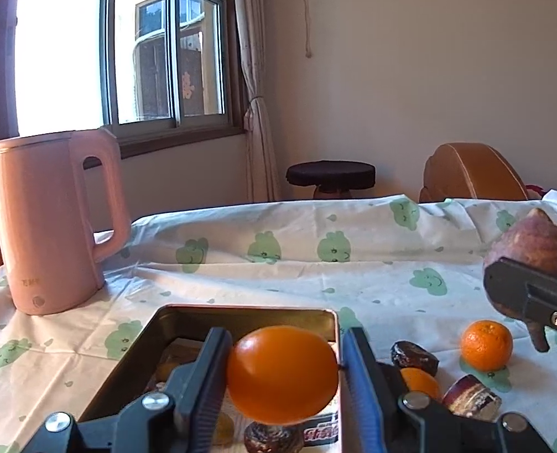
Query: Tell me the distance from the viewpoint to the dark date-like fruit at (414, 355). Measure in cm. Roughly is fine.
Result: 22 centimetres
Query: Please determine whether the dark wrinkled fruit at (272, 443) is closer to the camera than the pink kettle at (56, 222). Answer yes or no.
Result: yes
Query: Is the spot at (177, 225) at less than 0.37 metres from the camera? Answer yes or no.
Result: no
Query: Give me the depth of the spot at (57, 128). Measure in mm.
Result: 1094 millimetres
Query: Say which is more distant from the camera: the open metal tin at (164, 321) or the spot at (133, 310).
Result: the spot at (133, 310)
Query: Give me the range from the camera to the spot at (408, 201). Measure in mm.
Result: 484 millimetres
